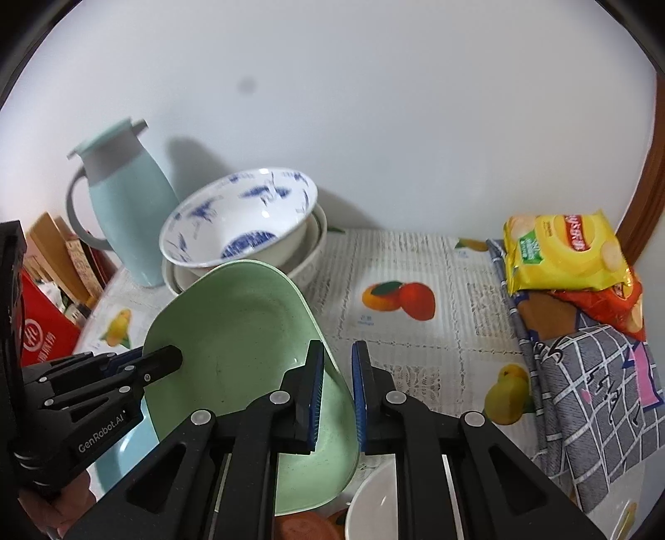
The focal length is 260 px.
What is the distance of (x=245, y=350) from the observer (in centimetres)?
14.2

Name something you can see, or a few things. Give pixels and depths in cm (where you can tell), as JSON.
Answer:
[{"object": "red box", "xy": [38, 328]}, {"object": "blue-and-white crane bowl", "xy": [241, 216], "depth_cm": 31.6}, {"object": "white bowl", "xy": [374, 503]}, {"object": "pale green plate", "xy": [245, 332], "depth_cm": 14.4}, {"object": "light blue jug", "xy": [121, 208]}, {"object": "checked cloth", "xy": [590, 395]}]

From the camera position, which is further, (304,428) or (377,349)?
(377,349)

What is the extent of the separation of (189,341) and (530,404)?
30.3cm

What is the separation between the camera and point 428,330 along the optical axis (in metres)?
0.248

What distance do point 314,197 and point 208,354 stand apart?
0.555 feet

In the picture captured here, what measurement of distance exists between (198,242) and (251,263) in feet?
0.661

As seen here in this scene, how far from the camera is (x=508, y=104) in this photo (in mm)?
199

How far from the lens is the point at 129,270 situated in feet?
0.962

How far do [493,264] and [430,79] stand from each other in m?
0.252

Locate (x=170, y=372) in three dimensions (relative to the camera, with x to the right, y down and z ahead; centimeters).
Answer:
(-10.7, 5.7, 13.1)

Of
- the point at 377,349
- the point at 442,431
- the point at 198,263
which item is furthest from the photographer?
the point at 377,349

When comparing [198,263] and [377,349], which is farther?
[377,349]

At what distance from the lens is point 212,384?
5.41 inches

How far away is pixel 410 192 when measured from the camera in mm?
319

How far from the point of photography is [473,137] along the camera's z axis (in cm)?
24.5

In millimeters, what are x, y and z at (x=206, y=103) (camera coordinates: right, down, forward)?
(-172, -236, 241)

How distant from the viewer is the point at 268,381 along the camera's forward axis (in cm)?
13.8
